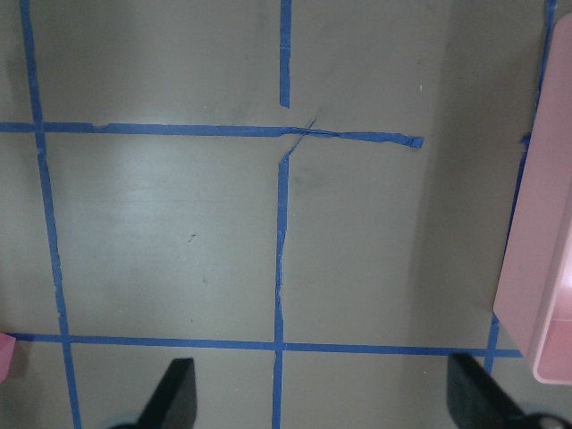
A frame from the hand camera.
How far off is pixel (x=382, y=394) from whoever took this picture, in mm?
477
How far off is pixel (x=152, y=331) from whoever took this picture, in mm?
463
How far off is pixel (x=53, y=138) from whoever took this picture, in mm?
411
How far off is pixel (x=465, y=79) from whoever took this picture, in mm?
388
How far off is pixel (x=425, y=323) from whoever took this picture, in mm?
453
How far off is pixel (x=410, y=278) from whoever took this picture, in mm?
440
